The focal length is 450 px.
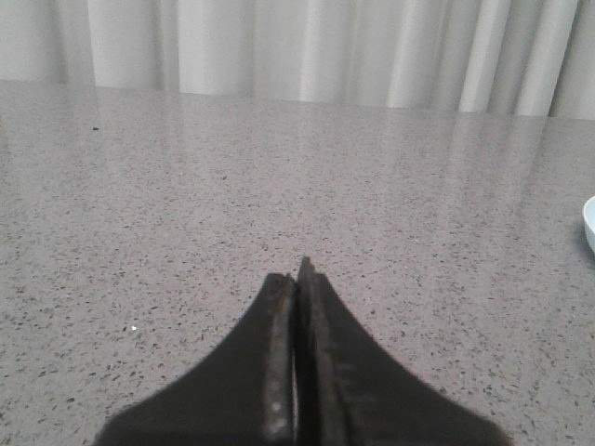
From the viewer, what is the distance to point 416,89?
689 millimetres

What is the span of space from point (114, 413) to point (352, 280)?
0.466ft

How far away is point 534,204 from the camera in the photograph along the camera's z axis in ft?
1.26

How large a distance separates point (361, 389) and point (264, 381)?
15mm

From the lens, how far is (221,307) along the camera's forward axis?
0.780 ft

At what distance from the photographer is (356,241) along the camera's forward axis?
0.31 metres

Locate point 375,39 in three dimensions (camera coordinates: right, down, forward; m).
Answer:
(0.113, -0.239, 0.671)

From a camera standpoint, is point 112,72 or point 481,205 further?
point 112,72

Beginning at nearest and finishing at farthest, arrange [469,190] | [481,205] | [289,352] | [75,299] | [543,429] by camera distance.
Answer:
[289,352]
[543,429]
[75,299]
[481,205]
[469,190]

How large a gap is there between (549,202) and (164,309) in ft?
1.08

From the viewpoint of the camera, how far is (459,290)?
0.26 metres

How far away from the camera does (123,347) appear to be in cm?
20.8

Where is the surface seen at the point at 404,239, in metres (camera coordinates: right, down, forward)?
(0.074, 0.026, 0.317)

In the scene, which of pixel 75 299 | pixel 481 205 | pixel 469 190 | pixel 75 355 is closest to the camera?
pixel 75 355

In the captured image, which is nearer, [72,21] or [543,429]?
[543,429]

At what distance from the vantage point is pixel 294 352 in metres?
0.11

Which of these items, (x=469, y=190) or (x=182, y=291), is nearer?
(x=182, y=291)

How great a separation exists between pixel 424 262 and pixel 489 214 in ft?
0.34

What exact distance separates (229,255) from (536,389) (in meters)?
0.18

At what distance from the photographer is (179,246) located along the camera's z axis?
11.43 inches

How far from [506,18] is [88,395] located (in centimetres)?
67.8

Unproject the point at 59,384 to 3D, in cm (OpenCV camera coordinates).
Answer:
(-9.8, 7.4, 18.7)

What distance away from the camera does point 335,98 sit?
702 millimetres
